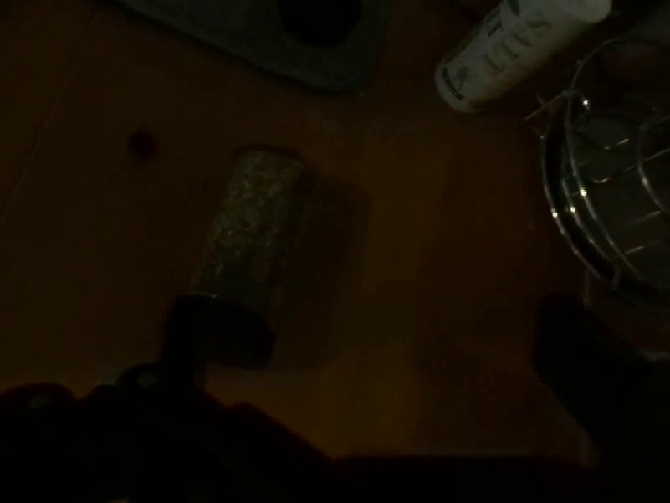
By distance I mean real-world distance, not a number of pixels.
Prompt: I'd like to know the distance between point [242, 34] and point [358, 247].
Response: Estimated: 12.3 centimeters.

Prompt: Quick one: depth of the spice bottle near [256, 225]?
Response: Around 24.4 centimeters.

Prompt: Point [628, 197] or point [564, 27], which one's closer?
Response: I'd say point [564, 27].

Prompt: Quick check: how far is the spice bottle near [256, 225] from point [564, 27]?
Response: Close to 17.8 centimeters.

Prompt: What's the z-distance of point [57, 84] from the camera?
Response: The camera is 26.6 centimeters from point [57, 84].

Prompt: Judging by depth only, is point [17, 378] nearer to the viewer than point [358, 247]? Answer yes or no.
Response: Yes

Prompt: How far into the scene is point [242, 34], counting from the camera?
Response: The depth is 30.6 centimeters.

